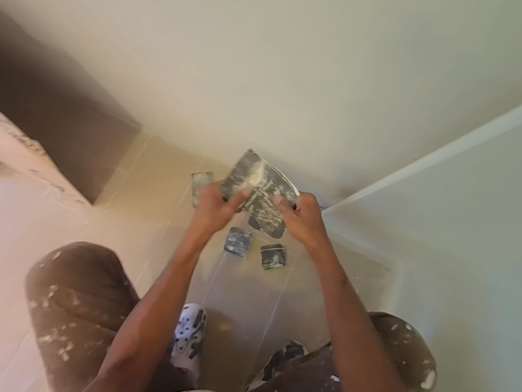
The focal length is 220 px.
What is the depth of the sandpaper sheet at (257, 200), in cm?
43.6
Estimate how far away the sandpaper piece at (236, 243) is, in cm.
67.8
